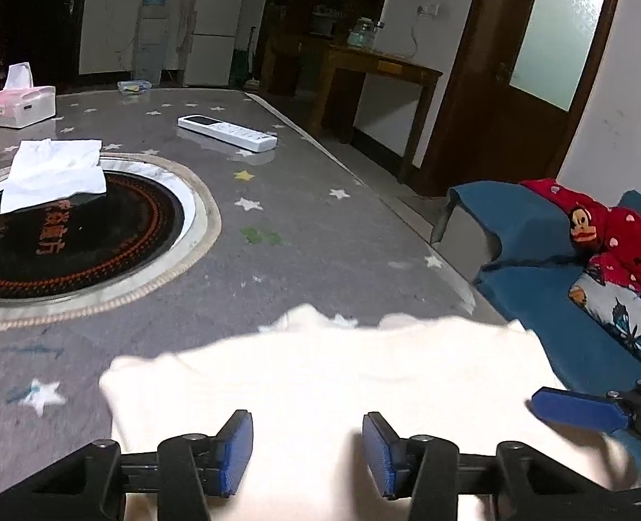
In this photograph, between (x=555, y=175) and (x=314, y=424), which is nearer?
(x=314, y=424)

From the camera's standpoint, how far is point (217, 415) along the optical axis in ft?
0.528

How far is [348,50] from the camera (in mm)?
1858

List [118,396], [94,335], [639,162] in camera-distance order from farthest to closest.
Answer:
[639,162] → [94,335] → [118,396]

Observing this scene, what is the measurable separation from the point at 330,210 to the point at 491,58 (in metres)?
2.199

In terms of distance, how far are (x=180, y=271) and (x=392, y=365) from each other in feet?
0.529

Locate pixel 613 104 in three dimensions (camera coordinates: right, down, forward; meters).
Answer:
(1.221, -0.711, 1.324)

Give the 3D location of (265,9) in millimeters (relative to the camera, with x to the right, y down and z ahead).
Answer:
(-583, -2896, 4050)

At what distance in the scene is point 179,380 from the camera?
171 mm

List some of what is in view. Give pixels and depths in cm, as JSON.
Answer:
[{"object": "white tissue", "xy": [54, 175], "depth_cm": 37.0}, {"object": "round black plate", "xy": [46, 247], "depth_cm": 27.8}, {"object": "counter", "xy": [317, 241], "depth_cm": 35.4}]

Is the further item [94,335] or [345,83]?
[345,83]

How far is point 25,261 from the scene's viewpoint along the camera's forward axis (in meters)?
0.259

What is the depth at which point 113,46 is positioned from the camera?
3601mm

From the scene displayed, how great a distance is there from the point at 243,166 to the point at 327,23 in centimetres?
409.5

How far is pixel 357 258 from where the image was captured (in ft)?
1.129

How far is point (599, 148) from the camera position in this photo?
55.88 inches

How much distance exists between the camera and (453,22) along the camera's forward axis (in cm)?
201.3

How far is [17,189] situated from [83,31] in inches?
174.03
